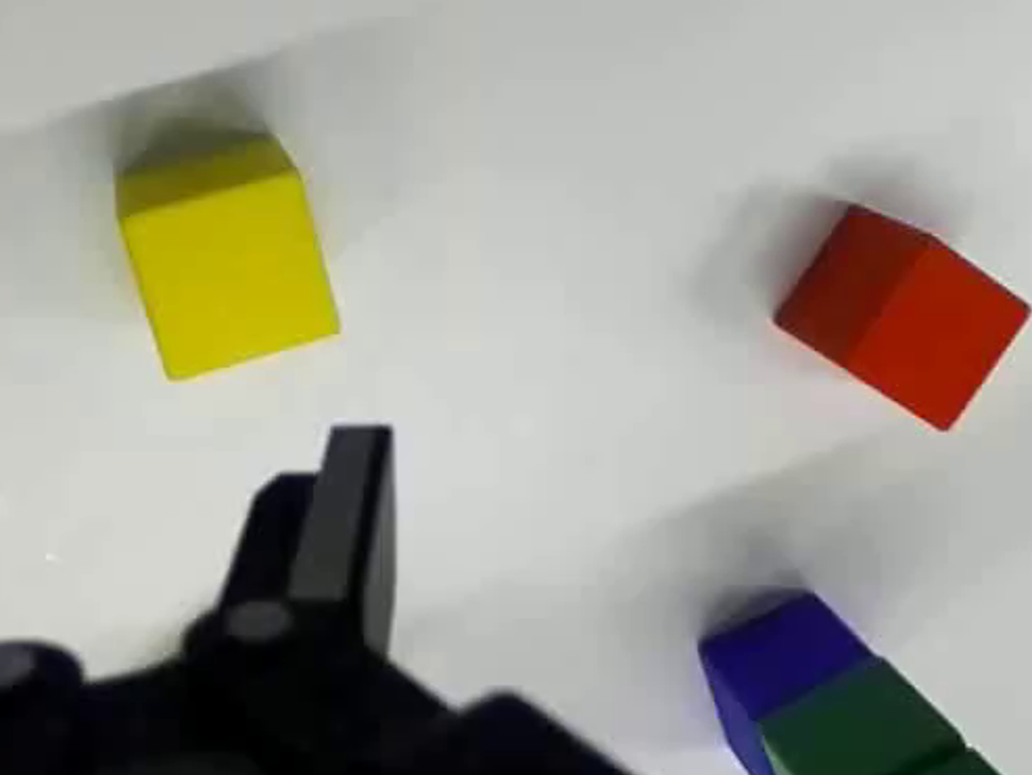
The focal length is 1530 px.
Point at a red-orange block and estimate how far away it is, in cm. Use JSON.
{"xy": [899, 308], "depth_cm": 46.7}
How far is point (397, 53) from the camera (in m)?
0.445
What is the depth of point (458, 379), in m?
0.480
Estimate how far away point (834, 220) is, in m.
0.500
